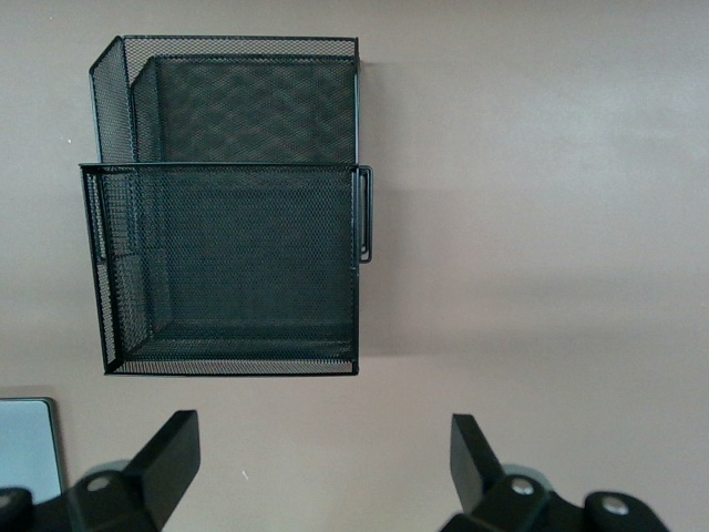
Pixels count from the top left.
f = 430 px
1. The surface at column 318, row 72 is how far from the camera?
Approximately 50 centimetres.
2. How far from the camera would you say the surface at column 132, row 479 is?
Approximately 11 centimetres.
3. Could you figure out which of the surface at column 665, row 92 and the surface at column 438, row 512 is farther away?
The surface at column 438, row 512.
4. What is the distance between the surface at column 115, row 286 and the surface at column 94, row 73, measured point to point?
Approximately 20 centimetres.
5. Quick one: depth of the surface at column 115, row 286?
Approximately 42 centimetres.
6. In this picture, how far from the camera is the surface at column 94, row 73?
Approximately 38 centimetres.
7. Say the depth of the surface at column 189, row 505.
Approximately 60 centimetres.
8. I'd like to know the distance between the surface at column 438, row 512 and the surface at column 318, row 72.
Approximately 60 centimetres.
